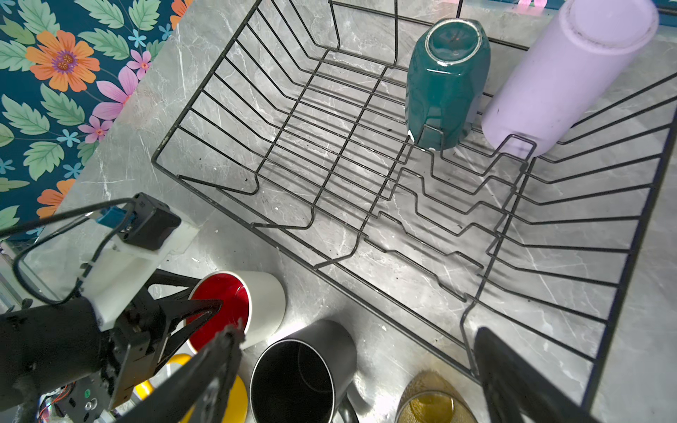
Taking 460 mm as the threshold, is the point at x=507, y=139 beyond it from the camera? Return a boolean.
false
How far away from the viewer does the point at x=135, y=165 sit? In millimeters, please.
454 mm
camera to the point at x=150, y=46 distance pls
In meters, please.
0.570 m
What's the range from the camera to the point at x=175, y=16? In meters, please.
0.592 m
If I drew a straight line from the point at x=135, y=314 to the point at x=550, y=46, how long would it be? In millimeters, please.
388 mm
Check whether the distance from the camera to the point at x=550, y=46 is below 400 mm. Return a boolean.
true
